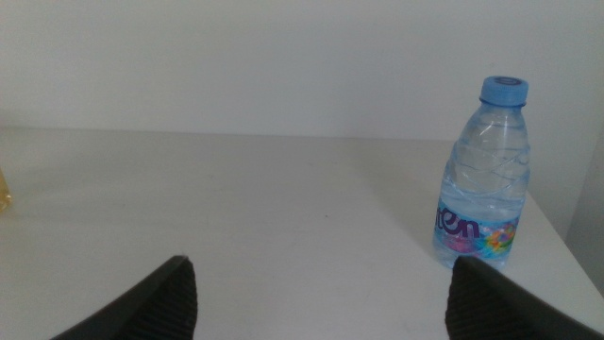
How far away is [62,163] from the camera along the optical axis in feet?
1.86

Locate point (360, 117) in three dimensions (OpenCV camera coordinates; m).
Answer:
(0.085, -0.077, 0.627)

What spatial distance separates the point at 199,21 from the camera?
0.59 m

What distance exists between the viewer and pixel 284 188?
51.0 cm

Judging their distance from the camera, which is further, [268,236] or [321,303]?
[268,236]

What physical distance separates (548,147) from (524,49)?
6.03 inches

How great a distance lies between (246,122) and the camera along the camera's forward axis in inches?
25.57

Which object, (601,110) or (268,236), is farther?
(601,110)

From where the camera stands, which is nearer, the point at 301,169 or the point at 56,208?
the point at 56,208

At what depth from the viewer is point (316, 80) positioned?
608 mm

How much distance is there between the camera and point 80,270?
38.3cm

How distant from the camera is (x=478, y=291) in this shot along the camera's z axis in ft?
0.33

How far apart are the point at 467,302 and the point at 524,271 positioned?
1.045 feet

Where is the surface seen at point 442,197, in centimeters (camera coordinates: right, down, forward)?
(11.9, 2.4, 36.3)

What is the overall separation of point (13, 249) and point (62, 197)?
9.6 centimetres

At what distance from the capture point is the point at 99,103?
65.9cm

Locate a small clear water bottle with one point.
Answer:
(481, 179)

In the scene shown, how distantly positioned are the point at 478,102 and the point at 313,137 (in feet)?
0.78
